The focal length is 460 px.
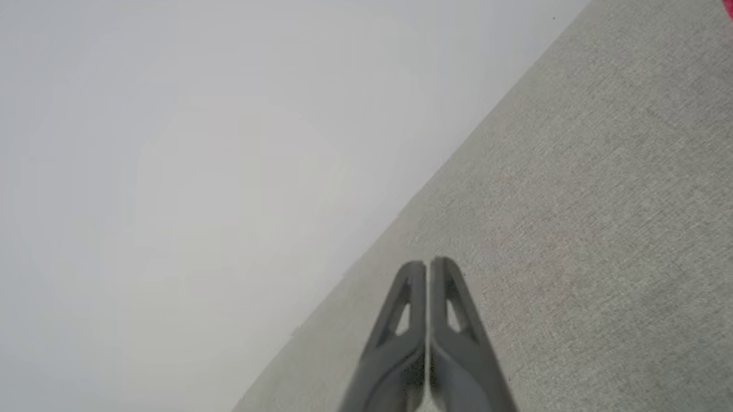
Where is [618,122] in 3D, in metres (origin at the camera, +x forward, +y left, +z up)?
(0.250, -0.143, 0.047)

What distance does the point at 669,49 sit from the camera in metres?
0.241

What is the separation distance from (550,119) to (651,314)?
0.557 feet

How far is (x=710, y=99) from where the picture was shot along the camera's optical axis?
0.658 ft

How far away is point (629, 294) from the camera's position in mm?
194

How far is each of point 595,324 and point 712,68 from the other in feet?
0.452

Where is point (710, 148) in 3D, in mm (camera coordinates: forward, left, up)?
(189, -152, 25)

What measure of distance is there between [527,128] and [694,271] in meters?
0.183

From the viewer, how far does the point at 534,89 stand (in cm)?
35.5

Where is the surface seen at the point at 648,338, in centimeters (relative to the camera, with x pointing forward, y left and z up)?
(17.8, -11.3, -5.4)

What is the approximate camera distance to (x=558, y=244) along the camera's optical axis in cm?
24.7

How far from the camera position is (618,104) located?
10.08 inches

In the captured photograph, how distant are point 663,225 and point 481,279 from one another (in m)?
0.127

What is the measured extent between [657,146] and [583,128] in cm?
6.3

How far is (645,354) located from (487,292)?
11.7cm

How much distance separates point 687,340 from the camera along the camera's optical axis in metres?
0.164

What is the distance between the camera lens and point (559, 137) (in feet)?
0.958

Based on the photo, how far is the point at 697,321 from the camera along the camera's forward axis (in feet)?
0.534
